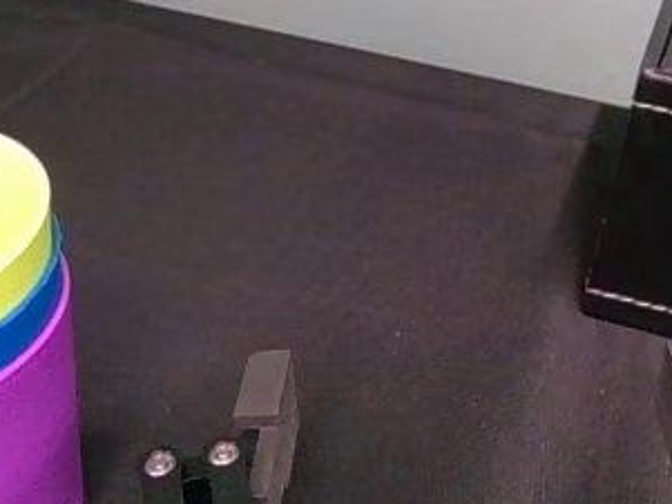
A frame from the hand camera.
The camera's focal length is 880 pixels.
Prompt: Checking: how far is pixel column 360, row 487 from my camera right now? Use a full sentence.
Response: Relative to the camera, pixel column 360, row 487 sits at a depth of 0.249 meters.

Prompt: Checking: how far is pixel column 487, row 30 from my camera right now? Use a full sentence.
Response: Relative to the camera, pixel column 487, row 30 sits at a depth of 0.691 meters.

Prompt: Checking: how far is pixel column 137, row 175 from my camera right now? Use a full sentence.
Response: Relative to the camera, pixel column 137, row 175 sits at a depth of 0.359 meters.

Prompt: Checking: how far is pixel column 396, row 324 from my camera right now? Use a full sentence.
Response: Relative to the camera, pixel column 396, row 324 sits at a depth of 0.297 meters.

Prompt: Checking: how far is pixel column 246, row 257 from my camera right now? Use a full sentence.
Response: Relative to the camera, pixel column 246, row 257 sits at a depth of 0.322 meters.

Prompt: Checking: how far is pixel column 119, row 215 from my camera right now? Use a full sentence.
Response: Relative to the camera, pixel column 119, row 215 sits at a depth of 0.340 meters.

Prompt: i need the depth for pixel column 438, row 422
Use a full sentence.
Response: From the viewpoint of this photo, pixel column 438, row 422 is 0.265 meters away.

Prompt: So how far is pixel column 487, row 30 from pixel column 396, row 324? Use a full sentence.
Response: Measured point to point, pixel column 487, row 30 and pixel column 396, row 324 are 0.455 meters apart.

